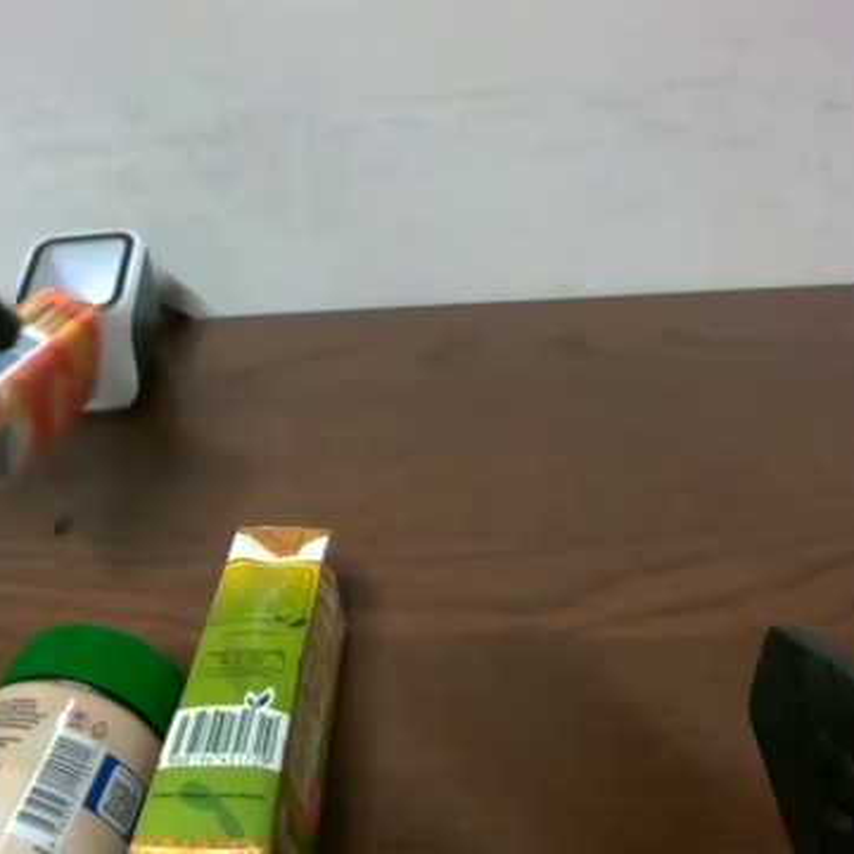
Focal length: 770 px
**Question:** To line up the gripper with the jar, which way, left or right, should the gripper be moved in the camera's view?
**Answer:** left

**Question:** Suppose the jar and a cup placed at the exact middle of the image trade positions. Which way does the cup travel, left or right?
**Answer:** left

